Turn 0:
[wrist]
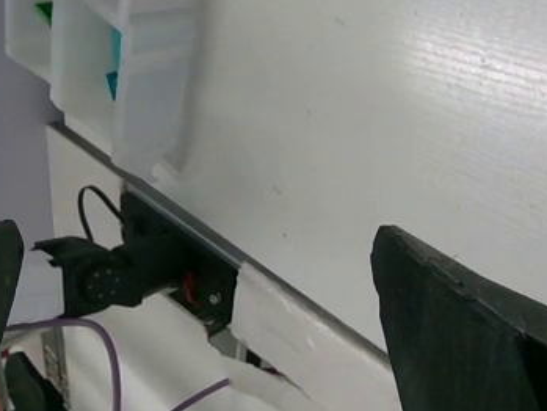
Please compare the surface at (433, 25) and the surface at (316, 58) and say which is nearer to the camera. The surface at (433, 25).
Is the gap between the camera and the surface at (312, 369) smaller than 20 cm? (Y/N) N.
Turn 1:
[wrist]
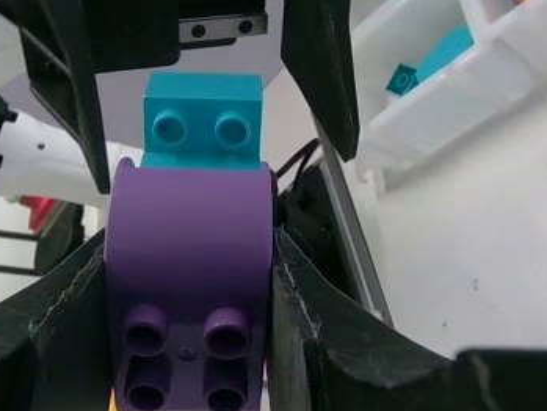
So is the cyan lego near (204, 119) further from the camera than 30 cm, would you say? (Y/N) N.
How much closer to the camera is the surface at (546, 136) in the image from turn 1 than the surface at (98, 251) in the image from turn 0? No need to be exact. 9 cm.
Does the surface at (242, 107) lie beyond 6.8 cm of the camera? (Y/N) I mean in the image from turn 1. Y.
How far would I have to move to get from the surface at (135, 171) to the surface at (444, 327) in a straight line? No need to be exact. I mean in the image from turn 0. 52 cm.
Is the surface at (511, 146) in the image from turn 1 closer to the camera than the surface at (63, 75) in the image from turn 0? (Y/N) Y.
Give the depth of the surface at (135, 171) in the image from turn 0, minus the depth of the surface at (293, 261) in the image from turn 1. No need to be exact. 48 cm.
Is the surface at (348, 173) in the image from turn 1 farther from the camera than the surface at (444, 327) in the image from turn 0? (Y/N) Y.
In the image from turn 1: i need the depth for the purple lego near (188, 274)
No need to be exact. 12 cm.
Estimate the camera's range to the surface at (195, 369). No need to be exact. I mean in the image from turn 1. 13 cm.
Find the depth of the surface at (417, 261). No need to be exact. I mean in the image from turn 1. 55 cm.
